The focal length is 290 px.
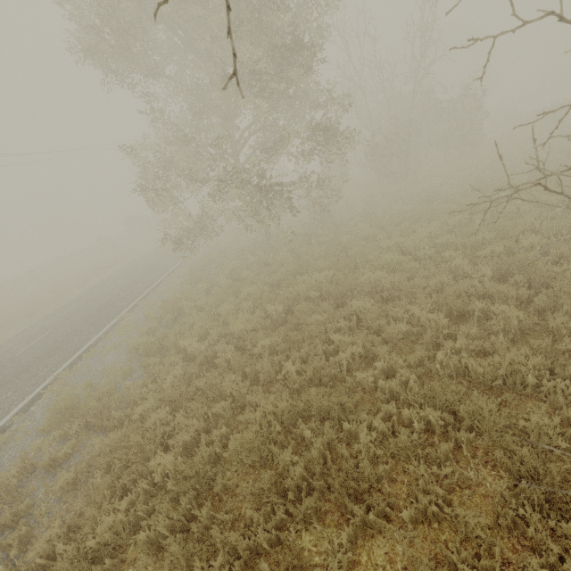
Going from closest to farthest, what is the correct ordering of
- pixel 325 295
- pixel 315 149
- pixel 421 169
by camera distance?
pixel 325 295 < pixel 315 149 < pixel 421 169

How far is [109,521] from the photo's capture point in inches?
160

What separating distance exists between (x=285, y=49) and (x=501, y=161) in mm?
9143

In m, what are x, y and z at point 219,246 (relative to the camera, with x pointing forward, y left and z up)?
(18.38, 4.22, 2.50)

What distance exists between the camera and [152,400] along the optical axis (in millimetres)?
5988

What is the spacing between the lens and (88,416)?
5980 mm

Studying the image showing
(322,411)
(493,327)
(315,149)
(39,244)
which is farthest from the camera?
(39,244)

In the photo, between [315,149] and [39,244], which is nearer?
[315,149]

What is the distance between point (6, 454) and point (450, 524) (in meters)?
8.74

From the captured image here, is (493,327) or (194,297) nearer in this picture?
(493,327)

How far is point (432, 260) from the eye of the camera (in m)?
8.45

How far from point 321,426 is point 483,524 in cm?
232

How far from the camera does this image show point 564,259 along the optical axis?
664 cm

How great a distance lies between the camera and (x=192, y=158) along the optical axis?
1259 cm

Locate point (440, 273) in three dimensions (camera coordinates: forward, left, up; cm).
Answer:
(707, -383, 30)

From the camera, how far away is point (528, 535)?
290 centimetres

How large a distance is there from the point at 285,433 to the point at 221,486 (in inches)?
48.5

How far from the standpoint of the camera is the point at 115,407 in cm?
646

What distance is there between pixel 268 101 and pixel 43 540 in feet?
43.4

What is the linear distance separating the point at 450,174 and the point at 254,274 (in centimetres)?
1437

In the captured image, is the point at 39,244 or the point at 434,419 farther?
the point at 39,244

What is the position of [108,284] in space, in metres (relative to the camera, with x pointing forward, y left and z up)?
(18.25, 11.32, 0.09)

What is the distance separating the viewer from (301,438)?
15.4 feet
